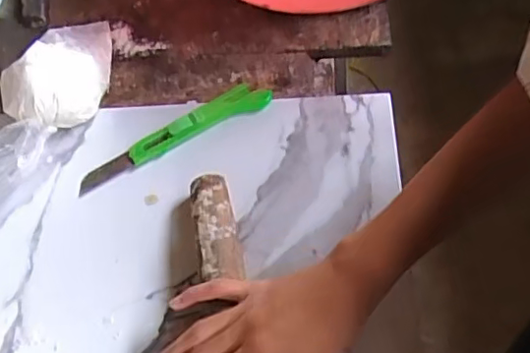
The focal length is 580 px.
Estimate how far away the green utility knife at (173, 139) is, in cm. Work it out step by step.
Opposite edges: (81, 181), (270, 90)
Physical span across the view ≈ 19.9 cm
Apparent span = √((270 - 81)² + (181 - 90)²) = 210 px
Distance from the camera = focal length × physical span / apparent span = 580 × 19.9 / 210 = 55.0 cm
